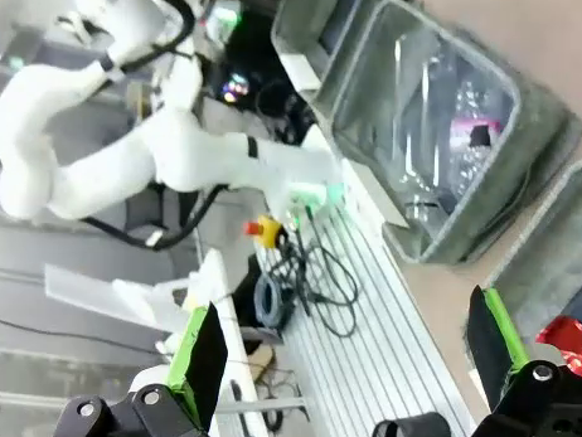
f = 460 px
the point at (548, 208) depth from viewpoint - 12.6 inches
the point at (22, 229) depth from viewpoint - 120.8 inches
the point at (451, 311) depth from viewpoint - 19.5 inches
the point at (490, 202) depth from viewpoint - 16.2 inches
the point at (422, 144) depth from viewpoint - 21.0 inches
